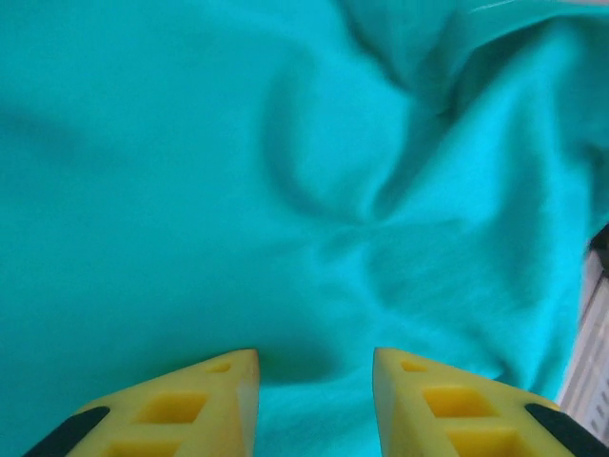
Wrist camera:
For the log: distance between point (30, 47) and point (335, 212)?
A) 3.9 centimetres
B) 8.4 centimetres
B
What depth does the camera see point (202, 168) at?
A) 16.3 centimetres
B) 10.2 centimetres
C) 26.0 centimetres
B
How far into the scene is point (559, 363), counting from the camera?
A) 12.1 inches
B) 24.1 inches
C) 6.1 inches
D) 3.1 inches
C
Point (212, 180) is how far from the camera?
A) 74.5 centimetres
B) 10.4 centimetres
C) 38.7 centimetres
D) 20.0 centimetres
B
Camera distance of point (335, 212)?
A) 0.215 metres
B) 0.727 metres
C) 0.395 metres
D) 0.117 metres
D
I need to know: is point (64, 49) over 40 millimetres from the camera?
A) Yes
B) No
A
